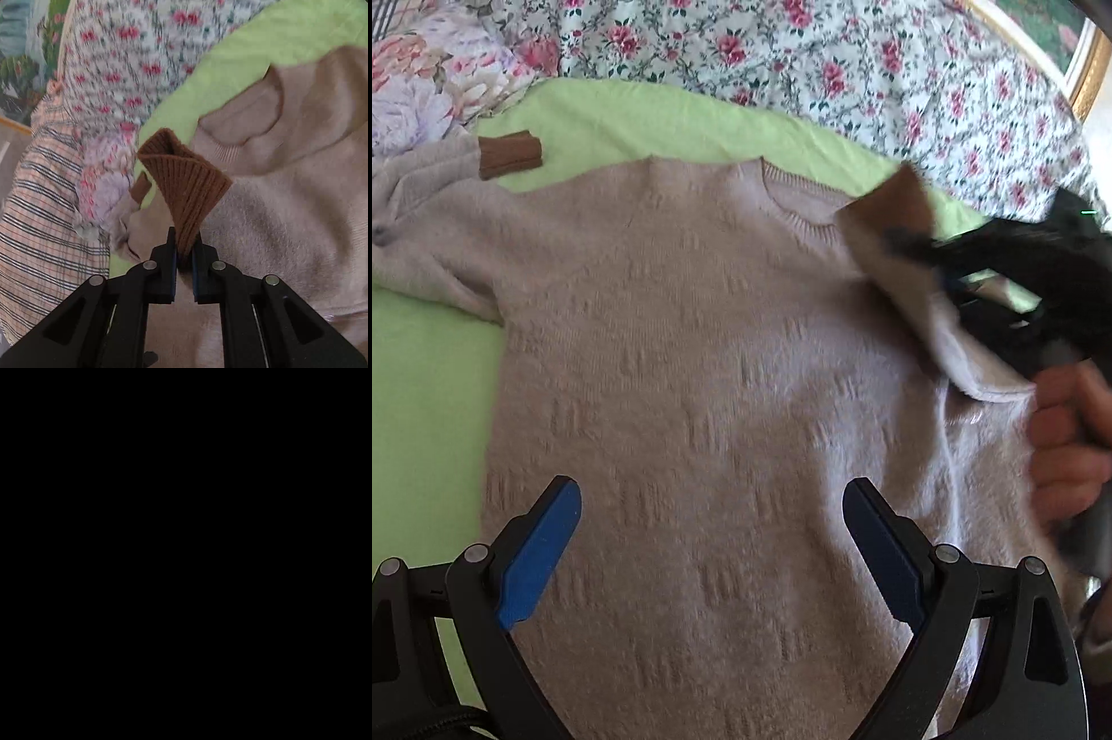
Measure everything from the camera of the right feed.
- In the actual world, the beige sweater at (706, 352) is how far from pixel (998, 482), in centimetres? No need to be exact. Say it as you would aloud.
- twenty-seven centimetres
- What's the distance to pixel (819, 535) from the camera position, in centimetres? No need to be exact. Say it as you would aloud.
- sixteen centimetres
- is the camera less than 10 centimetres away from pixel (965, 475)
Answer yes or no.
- no
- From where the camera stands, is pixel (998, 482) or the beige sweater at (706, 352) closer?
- the beige sweater at (706, 352)
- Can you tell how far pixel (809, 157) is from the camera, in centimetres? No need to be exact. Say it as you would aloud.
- thirty-eight centimetres
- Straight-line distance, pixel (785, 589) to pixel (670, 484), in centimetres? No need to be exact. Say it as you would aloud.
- seven centimetres
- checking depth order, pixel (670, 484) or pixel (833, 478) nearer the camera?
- pixel (670, 484)
